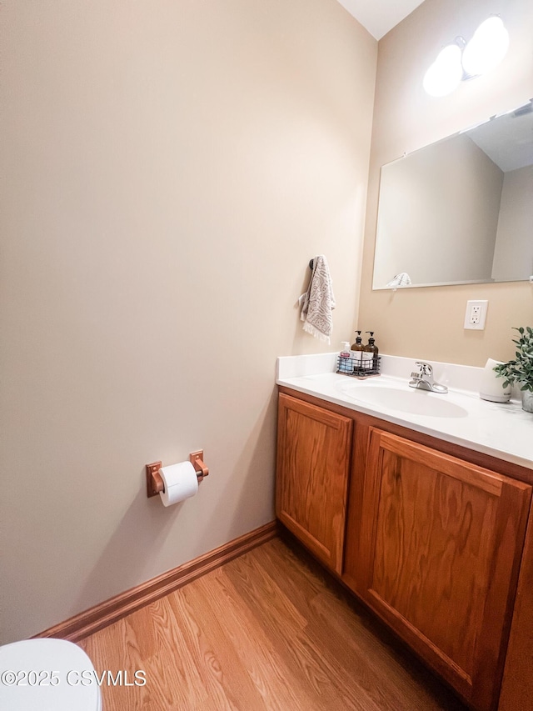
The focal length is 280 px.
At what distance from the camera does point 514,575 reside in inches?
25.6

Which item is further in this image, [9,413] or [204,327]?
[204,327]

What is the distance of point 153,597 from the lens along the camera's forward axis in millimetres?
1133

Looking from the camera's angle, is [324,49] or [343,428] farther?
[324,49]

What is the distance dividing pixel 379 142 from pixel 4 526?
228cm

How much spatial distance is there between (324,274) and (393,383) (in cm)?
63

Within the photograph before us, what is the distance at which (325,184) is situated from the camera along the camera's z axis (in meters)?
1.42

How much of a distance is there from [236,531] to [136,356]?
0.97 meters

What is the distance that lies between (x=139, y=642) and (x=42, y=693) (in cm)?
56

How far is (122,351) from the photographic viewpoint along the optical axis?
98 cm

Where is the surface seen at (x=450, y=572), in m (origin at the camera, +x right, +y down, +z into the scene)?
(0.50, 0.59, 0.77)

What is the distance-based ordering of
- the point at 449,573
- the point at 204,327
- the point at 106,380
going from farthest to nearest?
the point at 204,327 → the point at 106,380 → the point at 449,573

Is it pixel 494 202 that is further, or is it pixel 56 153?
pixel 494 202

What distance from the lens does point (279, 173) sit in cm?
125

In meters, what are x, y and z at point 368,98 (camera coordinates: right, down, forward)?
(0.55, -1.38, 1.52)

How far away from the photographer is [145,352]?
1022 mm

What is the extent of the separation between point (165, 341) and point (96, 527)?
0.70 metres

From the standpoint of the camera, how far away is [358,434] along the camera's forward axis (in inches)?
39.7

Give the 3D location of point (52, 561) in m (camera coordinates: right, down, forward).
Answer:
(-0.70, 0.68, 0.93)

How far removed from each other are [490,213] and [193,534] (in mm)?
1846

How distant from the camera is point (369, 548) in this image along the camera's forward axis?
3.26ft

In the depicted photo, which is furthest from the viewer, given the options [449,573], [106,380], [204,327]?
[204,327]

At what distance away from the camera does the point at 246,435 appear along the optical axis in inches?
52.5
